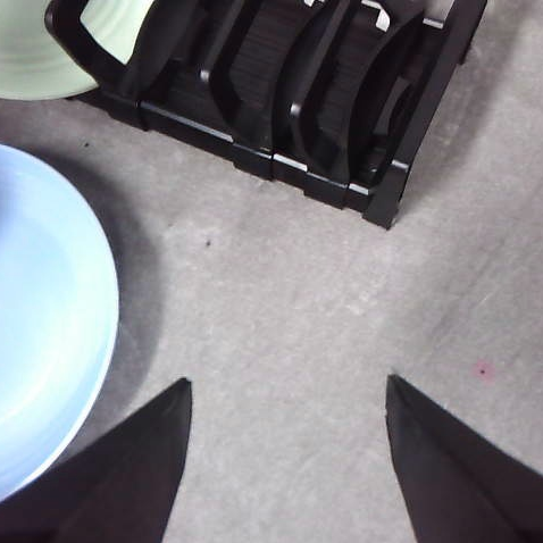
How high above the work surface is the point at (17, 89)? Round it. ~6 cm
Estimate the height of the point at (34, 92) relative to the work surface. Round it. ~5 cm
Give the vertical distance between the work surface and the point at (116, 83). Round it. ~3 cm
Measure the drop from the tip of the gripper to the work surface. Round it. ~14 cm
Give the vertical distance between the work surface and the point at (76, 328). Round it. ~0 cm
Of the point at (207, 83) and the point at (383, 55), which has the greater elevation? The point at (207, 83)
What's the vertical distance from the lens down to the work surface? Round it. ~27 cm
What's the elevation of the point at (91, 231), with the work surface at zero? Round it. ~2 cm
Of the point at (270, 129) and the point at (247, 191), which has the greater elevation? The point at (270, 129)
